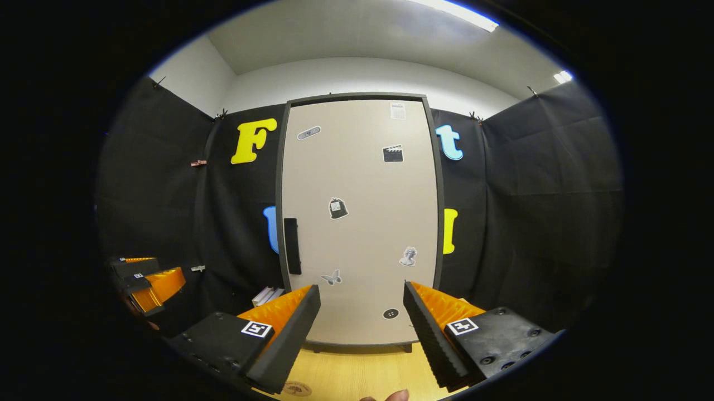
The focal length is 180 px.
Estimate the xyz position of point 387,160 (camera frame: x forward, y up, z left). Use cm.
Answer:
(36.2, 10.6, -6.1)

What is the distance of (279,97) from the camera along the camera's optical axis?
902 millimetres

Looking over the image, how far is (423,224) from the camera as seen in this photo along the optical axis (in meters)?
0.361

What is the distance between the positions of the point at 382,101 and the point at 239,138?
2.972 feet

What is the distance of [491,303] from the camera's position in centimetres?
67.3

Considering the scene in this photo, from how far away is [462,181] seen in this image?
89.0 cm

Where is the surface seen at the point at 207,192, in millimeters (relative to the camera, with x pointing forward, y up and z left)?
(756, 79, 860)

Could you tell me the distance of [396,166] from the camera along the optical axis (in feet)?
1.188

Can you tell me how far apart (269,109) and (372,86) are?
77.5 centimetres

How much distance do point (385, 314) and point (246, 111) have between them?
1335 mm

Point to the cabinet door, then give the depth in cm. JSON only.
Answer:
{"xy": [362, 223], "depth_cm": 36.1}

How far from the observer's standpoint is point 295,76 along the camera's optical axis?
0.920 m

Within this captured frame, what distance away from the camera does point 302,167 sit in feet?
1.182

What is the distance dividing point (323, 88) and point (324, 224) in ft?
3.900

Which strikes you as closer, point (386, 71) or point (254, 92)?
point (254, 92)

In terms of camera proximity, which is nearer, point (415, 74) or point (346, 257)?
point (346, 257)

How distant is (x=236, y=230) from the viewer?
81.0cm

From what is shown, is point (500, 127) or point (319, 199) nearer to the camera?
point (319, 199)
